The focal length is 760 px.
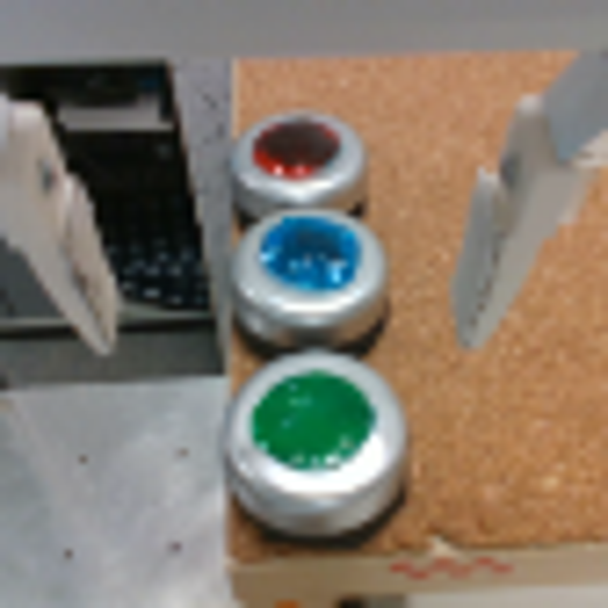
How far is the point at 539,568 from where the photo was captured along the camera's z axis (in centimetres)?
29.3

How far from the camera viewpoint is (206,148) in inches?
46.54

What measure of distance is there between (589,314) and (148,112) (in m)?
1.44

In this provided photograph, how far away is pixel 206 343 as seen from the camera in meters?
1.88

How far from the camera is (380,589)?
0.996ft

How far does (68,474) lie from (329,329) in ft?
1.84

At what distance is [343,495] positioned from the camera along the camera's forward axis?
261mm

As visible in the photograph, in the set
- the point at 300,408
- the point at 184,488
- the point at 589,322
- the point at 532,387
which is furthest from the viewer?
the point at 184,488

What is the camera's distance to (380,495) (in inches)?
10.49

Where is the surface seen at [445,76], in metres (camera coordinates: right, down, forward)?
(0.083, -0.143, 0.476)

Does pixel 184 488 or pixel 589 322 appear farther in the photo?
pixel 184 488

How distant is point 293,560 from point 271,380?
66mm

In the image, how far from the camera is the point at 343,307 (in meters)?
0.31

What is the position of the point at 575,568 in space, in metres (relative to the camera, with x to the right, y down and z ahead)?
(0.101, 0.101, 0.294)

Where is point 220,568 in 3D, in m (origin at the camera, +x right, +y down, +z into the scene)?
(-0.085, 0.246, 0.716)

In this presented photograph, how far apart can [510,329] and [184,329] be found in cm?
161.4

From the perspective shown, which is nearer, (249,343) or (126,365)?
(249,343)

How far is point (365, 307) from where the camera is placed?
0.31 meters

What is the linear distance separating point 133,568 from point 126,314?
47.84 inches

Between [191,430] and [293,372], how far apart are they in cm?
54.7

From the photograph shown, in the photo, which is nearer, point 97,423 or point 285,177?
point 285,177

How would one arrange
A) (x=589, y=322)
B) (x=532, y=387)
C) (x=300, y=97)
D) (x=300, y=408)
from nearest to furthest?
(x=300, y=408) < (x=532, y=387) < (x=589, y=322) < (x=300, y=97)

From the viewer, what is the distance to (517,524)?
286 millimetres
